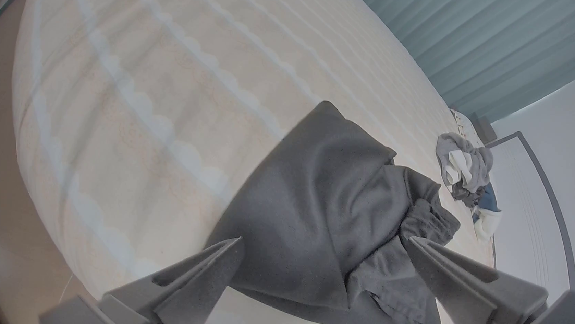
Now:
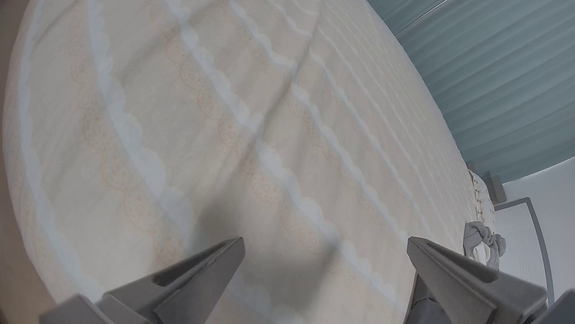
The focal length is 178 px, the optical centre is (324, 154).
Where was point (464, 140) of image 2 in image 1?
[442, 81]
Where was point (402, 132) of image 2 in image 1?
[313, 16]
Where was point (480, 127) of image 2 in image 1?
[457, 65]
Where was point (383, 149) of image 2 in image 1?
[270, 11]
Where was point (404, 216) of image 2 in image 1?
[292, 54]
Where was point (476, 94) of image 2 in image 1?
[446, 31]
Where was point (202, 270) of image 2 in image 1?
on the gripper
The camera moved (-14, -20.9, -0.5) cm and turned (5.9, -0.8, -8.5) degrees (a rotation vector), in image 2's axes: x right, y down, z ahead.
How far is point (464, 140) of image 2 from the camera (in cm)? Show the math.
In image 1: (442, 81)
Lens distortion: too large to triangulate
Depth by eye ≈ 135.5 cm
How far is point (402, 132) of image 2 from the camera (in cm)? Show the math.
In image 1: (313, 16)
Lens distortion: too large to triangulate
Depth by eye ≈ 34.8 cm
